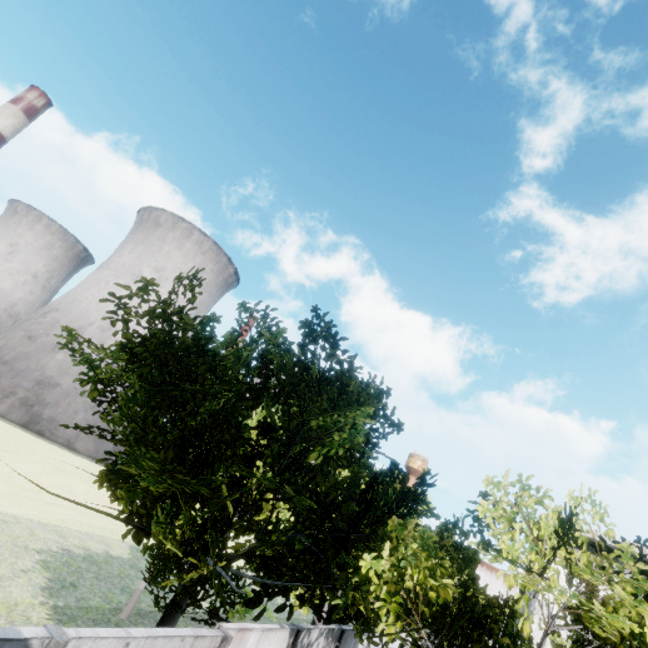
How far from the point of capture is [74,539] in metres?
21.1

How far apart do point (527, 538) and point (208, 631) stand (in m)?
5.41

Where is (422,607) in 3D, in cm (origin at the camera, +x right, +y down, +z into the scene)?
(151, 434, 585)

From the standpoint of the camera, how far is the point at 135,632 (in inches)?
180

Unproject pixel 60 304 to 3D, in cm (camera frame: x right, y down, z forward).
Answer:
(-4466, -307, 7196)

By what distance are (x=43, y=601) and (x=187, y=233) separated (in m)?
74.5

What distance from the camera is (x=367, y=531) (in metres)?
10.2

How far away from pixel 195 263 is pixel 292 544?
78.1m

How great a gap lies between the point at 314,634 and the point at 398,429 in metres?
4.97

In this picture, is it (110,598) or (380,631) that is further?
(110,598)

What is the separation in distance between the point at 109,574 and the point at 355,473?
16786 mm

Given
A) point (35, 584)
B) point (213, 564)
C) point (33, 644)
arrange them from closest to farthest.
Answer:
1. point (33, 644)
2. point (213, 564)
3. point (35, 584)

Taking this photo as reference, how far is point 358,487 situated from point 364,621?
10.5 meters

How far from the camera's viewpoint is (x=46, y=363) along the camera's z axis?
63.4 m

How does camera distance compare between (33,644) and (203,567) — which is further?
(203,567)

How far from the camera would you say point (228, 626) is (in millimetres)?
6183

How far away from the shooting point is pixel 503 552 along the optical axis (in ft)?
20.5

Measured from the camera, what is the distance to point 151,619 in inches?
625

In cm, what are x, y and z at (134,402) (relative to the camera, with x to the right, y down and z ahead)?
(-323, 137, 709)

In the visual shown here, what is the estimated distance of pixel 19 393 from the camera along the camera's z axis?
59.2m

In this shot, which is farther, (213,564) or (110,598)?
(110,598)

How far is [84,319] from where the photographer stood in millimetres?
69552

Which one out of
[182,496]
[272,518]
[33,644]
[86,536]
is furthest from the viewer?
[86,536]
